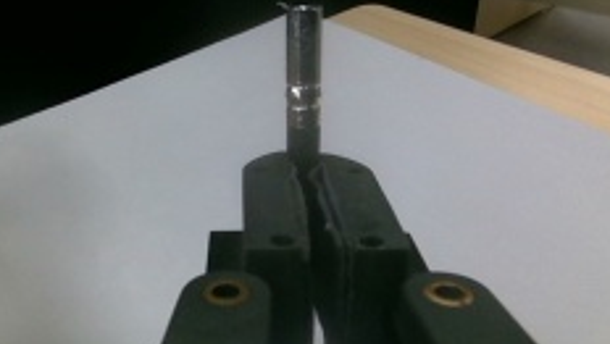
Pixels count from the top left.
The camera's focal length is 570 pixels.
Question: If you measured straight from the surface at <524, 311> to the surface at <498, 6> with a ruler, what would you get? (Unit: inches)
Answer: around 73.5 inches

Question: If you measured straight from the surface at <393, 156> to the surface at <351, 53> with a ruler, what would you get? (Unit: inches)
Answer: around 6.6 inches

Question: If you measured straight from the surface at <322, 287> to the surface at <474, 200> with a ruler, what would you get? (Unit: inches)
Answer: around 10.9 inches

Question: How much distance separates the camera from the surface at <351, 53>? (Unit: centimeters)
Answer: around 52.9 centimeters

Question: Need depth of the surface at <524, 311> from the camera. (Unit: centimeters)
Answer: around 27.9 centimeters

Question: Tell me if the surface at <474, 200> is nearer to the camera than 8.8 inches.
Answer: no

